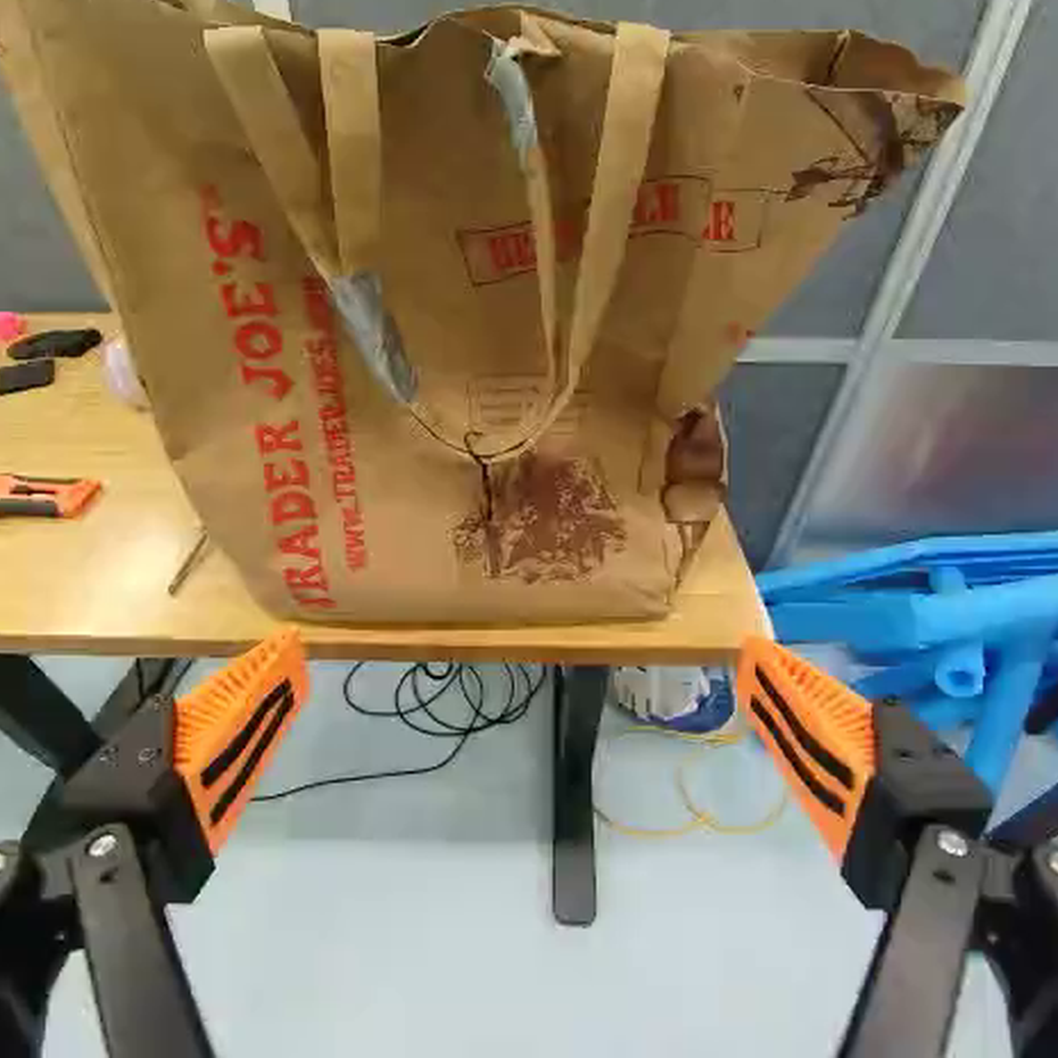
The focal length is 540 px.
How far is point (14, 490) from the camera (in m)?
0.462
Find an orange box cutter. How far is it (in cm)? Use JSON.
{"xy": [30, 497], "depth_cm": 45.9}
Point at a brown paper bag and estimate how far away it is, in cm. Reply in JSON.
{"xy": [478, 399], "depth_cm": 31.9}
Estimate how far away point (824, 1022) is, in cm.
75.4
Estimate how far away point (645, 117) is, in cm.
21.7
